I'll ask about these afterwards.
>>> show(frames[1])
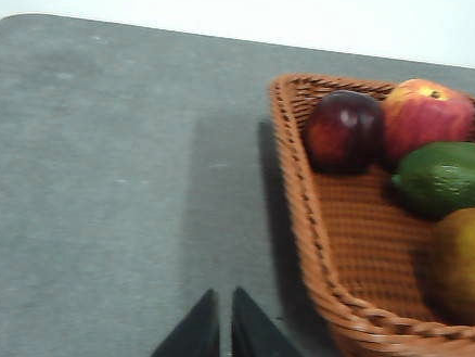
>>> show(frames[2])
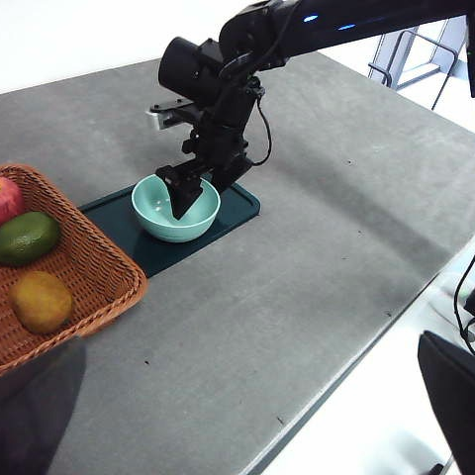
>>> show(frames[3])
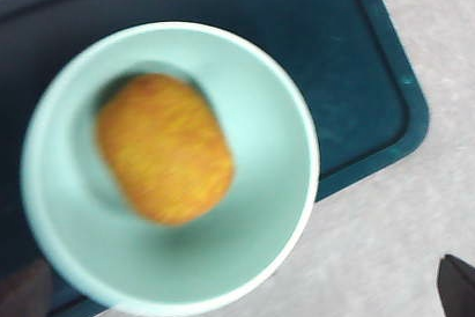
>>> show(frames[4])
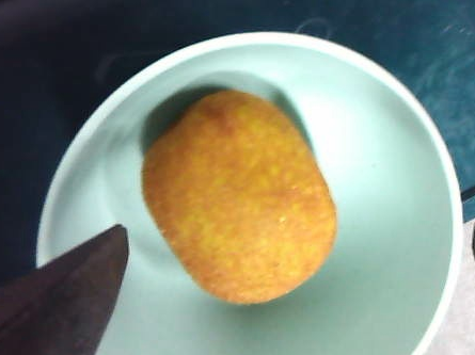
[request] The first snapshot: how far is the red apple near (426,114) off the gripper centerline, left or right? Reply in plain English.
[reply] For the red apple near (426,114): 150mm right.
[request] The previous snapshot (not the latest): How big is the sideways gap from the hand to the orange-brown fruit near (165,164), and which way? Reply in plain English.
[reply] It's 36mm left.
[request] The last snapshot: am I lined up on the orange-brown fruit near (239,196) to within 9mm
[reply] no
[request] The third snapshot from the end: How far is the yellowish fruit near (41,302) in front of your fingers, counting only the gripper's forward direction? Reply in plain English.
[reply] Estimated 315mm.
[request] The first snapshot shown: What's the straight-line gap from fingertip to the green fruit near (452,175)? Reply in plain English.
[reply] Something like 262mm.
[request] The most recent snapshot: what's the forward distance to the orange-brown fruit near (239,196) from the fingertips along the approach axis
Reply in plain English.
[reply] Close to 21mm.
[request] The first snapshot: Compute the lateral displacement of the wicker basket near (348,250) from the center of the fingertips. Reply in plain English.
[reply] My estimate is 78mm right.
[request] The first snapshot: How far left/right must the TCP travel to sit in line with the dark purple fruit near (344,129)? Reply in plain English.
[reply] It comes to 87mm right.
